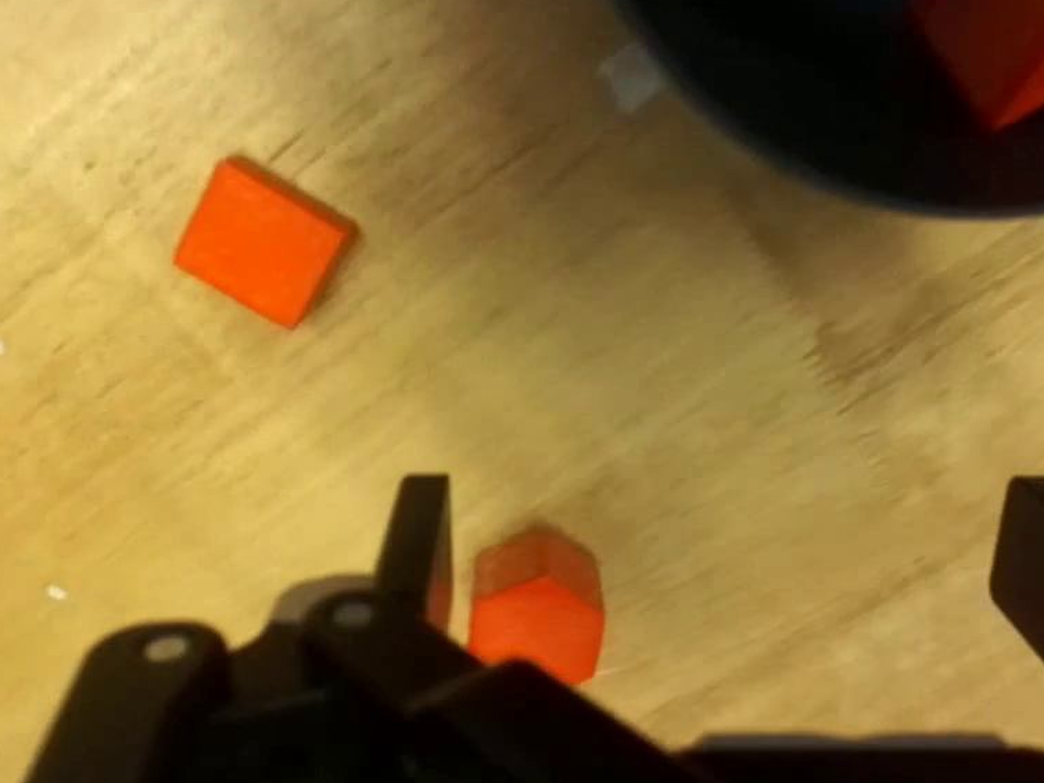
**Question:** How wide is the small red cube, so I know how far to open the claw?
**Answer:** 3.5 cm

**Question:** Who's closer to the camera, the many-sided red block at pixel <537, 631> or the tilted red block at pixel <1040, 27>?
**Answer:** The tilted red block

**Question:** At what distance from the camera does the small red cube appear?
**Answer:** 24.0 cm

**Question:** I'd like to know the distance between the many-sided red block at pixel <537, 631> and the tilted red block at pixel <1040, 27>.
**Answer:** 17.8 cm

